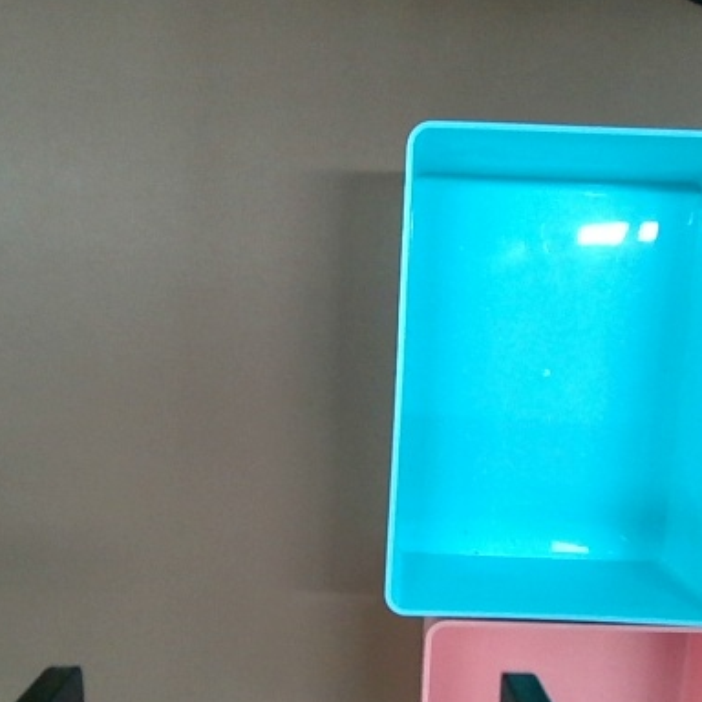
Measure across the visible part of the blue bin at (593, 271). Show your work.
Actual span ≈ 32.6 cm
Edge pixels: (579, 619), (603, 128)
Span in the image = √((603 - 579)² + (619 - 128)²) = 492 px
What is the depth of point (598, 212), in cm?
53.8
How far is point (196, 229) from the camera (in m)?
0.545
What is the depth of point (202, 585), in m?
0.590
